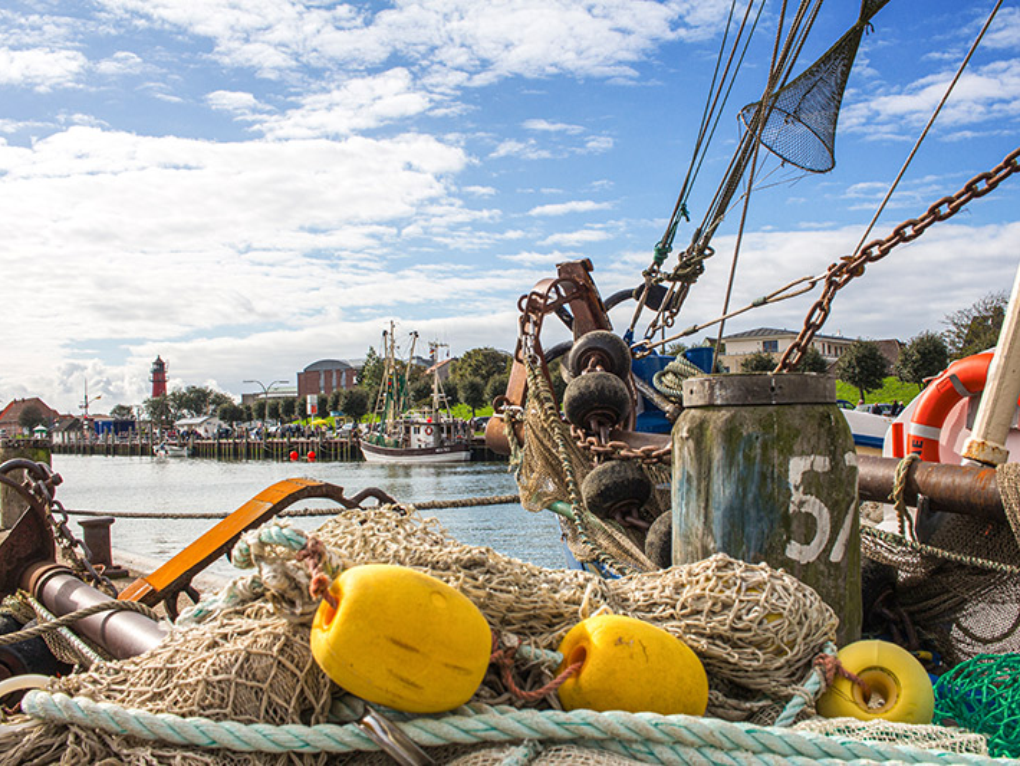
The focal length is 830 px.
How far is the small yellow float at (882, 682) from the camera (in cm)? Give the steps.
Edge pixels: (818, 701), (934, 701)
Actual size: about 31.7 cm
Apparent size = 934 - 818 = 116 px
Depth = focal length * actual size / apparent size = 830 * 31.7 / 116 = 226.8 cm
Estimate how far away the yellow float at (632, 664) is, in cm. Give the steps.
Edge pixels: (562, 661), (703, 667)
Actual size: about 34.4 cm
Apparent size = sqrt((703 - 562)^2 + (667 - 661)^2) = 141 px
Depth = focal length * actual size / apparent size = 830 * 34.4 / 141 = 202.5 cm
